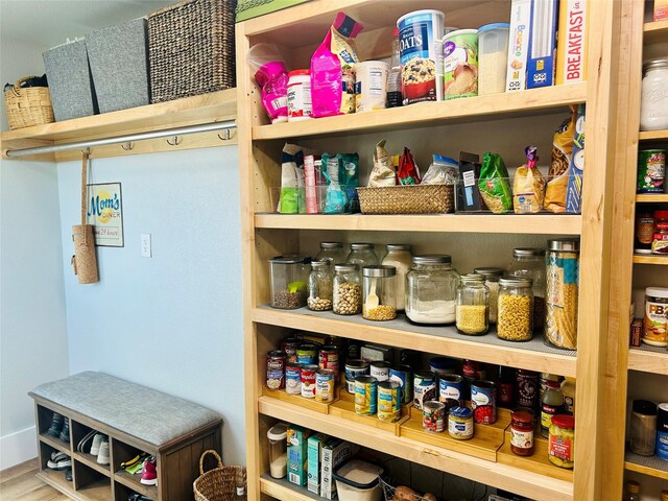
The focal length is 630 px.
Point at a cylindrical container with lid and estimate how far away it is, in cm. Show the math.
Location: (563, 291)
Edge pixels: (562, 347), (563, 238)
Size in pixels = √((563 − 562)² + (347 − 238)²) = 109 px
Actual size ≈ 26.3 cm
Distance = focal length × actual size / size in pixels = 630 × 26.3 / 109 = 152.0 cm
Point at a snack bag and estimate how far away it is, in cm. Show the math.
Location: (335, 69)
Edge pixels: (327, 116), (343, 13)
Size in pixels = √((343 − 327)² + (116 − 13)²) = 104 px
Actual size ≈ 29.6 cm
Distance = focal length × actual size / size in pixels = 630 × 29.6 / 104 = 179.3 cm
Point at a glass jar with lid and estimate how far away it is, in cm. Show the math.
Location: (537, 273)
Edge pixels: (525, 247), (543, 328)
Size in pixels = √((543 − 525)² + (328 − 247)²) = 83 px
Actual size ≈ 22.2 cm
Distance = focal length × actual size / size in pixels = 630 × 22.2 / 83 = 168.5 cm
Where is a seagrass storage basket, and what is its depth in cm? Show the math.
Location: (407, 199)
Edge pixels: (359, 200), (454, 198)
Size in pixels = √((454 − 359)² + (200 − 198)²) = 95 px
Actual size ≈ 25.6 cm
Distance = focal length × actual size / size in pixels = 630 × 25.6 / 95 = 169.8 cm
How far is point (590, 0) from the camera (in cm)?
142.1
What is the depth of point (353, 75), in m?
1.786
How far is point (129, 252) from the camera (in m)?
2.981
